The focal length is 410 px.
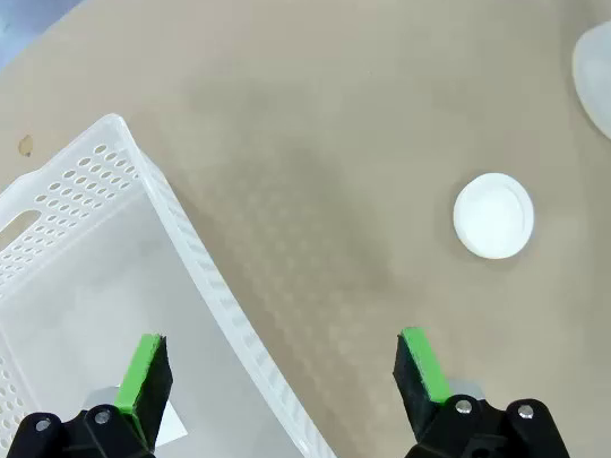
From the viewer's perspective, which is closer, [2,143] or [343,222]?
[343,222]

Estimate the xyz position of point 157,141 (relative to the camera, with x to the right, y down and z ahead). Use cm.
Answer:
(-10.2, -6.1, 26.7)

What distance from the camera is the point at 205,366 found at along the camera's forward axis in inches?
9.65

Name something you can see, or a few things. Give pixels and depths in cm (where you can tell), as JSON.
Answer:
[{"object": "white perforated basket", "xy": [186, 222]}, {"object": "round white lid", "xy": [492, 217], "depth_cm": 24.5}]

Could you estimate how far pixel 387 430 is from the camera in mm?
237

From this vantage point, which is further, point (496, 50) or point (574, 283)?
point (496, 50)

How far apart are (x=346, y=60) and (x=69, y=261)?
0.795 ft

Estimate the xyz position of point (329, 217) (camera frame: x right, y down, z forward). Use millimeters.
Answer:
(15, -7, 256)

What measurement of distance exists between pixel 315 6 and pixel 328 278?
0.199 meters

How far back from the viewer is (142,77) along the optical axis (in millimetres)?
274

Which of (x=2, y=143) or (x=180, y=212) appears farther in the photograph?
(x=2, y=143)

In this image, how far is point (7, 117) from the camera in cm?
27.8

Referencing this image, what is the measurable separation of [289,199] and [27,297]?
21.0cm

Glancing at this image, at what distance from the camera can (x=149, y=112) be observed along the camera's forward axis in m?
0.270

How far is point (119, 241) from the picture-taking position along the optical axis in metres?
0.258

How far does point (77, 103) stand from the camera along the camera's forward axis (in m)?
0.275

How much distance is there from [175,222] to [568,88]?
0.295 m

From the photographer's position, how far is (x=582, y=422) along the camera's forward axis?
0.228 m
